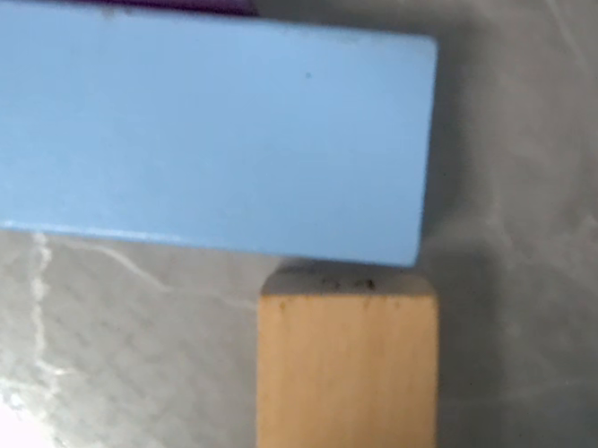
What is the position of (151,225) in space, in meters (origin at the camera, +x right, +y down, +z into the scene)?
(-0.018, 0.000, 0.076)

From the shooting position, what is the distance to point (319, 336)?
77mm

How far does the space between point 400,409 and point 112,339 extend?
0.044 metres

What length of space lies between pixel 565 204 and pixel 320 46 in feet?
0.147

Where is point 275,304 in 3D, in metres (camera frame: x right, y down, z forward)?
(-0.003, 0.009, 0.078)

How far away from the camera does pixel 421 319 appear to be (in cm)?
7.8

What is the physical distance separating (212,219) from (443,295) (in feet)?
0.124

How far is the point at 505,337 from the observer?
0.303ft

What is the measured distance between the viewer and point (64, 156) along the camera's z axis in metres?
0.075

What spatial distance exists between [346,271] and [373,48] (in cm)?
2.9

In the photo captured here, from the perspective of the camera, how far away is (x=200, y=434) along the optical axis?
94 millimetres

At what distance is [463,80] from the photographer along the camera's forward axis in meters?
0.088

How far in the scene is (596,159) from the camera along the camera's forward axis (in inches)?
3.53

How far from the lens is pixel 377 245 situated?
0.250 ft

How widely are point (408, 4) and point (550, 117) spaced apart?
2.6 cm

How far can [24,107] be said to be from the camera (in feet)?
0.244

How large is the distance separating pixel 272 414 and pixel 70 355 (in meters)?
0.035

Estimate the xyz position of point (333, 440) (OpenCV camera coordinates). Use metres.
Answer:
(0.005, 0.026, 0.078)
